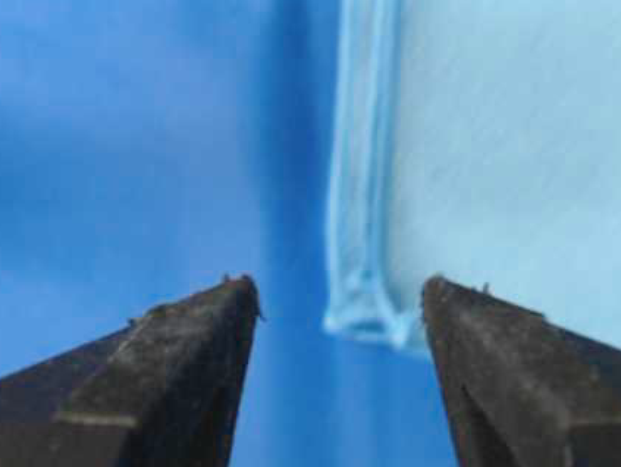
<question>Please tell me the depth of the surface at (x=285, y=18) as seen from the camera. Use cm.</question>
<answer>Its depth is about 33.1 cm.</answer>
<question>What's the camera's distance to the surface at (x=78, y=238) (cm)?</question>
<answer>Looks like 32.5 cm.</answer>
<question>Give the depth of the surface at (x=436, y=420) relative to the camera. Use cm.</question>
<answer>I'd estimate 29.5 cm.</answer>
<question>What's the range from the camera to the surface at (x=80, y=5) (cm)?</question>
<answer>Somewhere near 34.2 cm.</answer>
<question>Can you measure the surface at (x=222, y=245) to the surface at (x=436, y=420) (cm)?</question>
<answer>Close to 9.0 cm.</answer>
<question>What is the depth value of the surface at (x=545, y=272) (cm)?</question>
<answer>It's about 30.0 cm away.</answer>
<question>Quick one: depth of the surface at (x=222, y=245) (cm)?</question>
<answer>31.7 cm or so.</answer>
